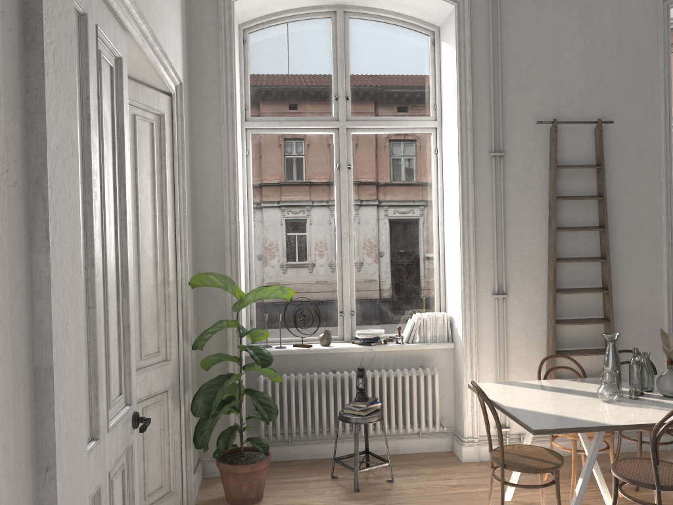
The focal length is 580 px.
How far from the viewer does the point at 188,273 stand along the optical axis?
4327 millimetres

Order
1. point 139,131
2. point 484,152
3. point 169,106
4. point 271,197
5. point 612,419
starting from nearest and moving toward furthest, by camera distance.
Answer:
point 612,419 < point 139,131 < point 169,106 < point 484,152 < point 271,197

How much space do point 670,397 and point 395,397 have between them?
6.76 ft

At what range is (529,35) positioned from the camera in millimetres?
4818

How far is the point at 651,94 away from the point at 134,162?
4.21 metres

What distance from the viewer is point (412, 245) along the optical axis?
526cm

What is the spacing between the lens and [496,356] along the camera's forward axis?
482 cm

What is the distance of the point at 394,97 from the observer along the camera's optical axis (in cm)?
523

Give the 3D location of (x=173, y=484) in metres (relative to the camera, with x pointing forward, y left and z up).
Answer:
(3.79, 1.06, -1.47)

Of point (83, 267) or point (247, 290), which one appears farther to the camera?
point (247, 290)

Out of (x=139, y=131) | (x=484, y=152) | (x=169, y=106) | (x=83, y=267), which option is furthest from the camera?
(x=484, y=152)

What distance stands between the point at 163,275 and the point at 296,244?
1612 mm

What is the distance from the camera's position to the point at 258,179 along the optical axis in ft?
16.8

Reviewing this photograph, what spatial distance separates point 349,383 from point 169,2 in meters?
3.21

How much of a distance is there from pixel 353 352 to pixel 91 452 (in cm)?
305

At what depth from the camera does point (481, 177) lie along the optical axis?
4.79 m

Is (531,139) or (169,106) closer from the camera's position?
(169,106)

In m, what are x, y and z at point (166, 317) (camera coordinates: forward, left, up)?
(3.77, 1.10, -0.39)

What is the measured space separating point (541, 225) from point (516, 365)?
1176mm

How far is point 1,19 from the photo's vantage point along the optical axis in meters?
1.46

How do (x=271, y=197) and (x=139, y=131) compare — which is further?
(x=271, y=197)

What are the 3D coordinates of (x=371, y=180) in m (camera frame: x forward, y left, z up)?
(5.22, -0.31, 0.69)

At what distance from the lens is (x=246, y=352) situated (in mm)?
4824
